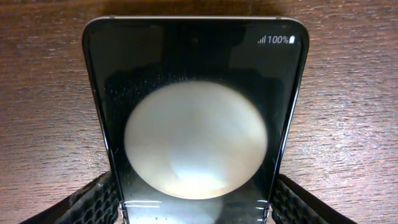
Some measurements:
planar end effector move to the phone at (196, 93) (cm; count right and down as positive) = [+0.0, -4.8]
